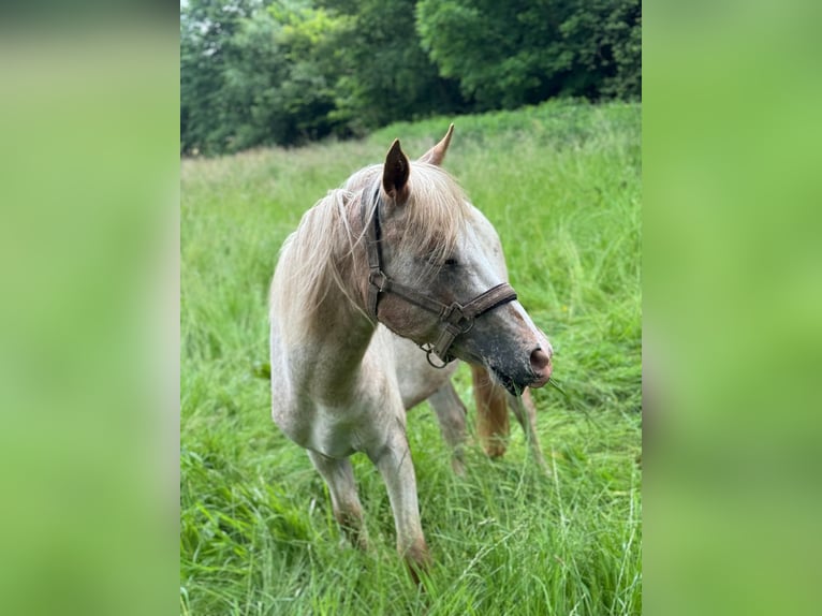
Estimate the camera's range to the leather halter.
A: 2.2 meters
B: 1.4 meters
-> A
